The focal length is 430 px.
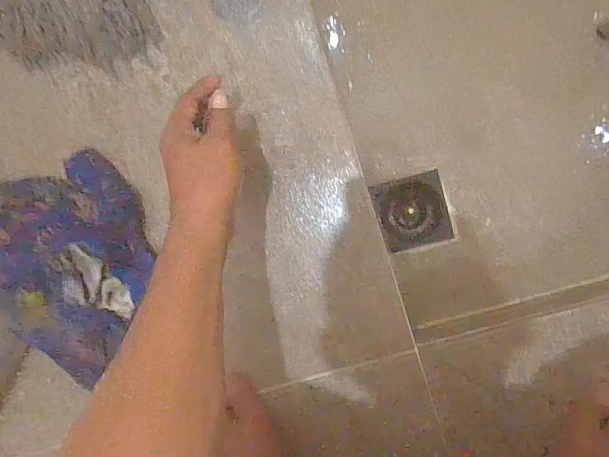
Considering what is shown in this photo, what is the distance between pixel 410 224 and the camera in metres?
0.59

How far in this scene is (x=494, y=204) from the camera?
576 millimetres

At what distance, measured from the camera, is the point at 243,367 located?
515mm

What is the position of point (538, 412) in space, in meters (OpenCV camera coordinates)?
(0.267, 0.210, 0.477)

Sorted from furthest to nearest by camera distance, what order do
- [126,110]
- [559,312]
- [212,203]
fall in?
1. [126,110]
2. [559,312]
3. [212,203]

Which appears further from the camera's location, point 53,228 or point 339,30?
point 339,30

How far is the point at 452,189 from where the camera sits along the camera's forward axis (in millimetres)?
579

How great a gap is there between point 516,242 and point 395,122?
233mm

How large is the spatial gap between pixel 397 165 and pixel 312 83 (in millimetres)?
166

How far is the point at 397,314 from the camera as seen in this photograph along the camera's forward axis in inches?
20.26

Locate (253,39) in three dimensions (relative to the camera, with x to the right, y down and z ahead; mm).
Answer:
(-60, -227, 521)

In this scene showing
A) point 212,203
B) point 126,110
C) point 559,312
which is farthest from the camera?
point 126,110

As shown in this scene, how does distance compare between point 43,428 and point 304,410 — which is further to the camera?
point 43,428

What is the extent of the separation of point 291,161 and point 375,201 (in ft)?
0.48

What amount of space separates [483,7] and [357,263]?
0.39m

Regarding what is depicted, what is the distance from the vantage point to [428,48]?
23.00 inches

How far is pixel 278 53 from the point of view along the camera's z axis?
515 mm

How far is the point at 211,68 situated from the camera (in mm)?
527

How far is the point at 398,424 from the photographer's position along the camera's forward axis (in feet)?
1.63

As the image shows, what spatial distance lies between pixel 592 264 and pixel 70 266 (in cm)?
65.9

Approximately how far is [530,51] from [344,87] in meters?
0.25

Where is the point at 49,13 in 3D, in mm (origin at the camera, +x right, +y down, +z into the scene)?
(-311, -262, 537)

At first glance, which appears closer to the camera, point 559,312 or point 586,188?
point 559,312
